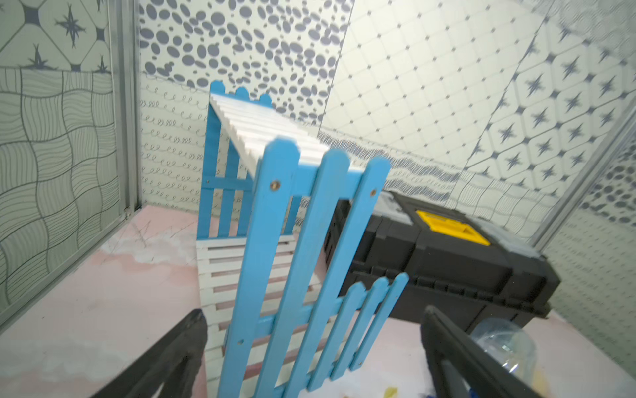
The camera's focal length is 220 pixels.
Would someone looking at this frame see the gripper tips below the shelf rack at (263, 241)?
Yes.
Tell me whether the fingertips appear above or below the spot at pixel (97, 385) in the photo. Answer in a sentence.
The fingertips appear above the spot at pixel (97, 385) in the photo.
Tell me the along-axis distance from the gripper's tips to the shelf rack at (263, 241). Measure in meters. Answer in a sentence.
The forward offset of the shelf rack at (263, 241) from the gripper's fingertips along the approach axis is 0.053 m.
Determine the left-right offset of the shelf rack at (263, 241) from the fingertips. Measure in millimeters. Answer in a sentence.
The sideways correction needed to align the end effector with the shelf rack at (263, 241) is 32 mm left.
